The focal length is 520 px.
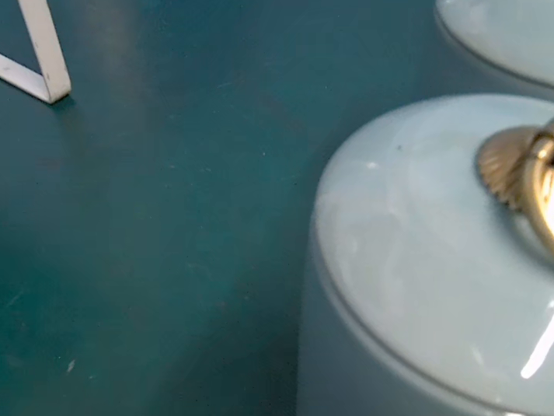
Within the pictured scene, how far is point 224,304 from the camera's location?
0.171 meters

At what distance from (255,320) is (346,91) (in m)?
0.129

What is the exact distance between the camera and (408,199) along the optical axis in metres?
0.087

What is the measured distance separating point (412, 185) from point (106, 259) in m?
0.127

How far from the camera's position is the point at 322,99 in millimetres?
252

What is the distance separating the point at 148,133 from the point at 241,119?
4.0 centimetres

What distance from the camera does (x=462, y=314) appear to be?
74 millimetres

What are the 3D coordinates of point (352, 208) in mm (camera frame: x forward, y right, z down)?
(90, 13, 1)

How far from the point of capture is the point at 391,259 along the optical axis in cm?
8.1

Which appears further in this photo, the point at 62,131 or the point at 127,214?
the point at 62,131

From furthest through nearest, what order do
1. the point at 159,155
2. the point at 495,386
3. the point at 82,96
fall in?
the point at 82,96 → the point at 159,155 → the point at 495,386

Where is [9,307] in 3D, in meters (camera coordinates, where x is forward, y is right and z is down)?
(0.169, -0.086, 0.031)

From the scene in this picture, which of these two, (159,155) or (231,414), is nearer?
(231,414)

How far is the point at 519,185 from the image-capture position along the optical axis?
79 millimetres

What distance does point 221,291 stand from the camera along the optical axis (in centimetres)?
17.5

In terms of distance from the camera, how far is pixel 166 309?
16.9cm

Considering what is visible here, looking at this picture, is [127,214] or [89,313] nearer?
[89,313]

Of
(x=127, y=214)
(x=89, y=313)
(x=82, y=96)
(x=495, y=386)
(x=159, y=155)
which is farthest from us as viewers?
(x=82, y=96)

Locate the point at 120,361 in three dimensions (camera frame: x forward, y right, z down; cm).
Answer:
(15.6, -4.7, 4.4)

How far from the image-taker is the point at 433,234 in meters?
0.081

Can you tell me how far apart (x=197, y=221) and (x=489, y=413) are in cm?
14.1

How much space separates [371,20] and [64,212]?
7.62 inches

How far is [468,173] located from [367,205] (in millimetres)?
17
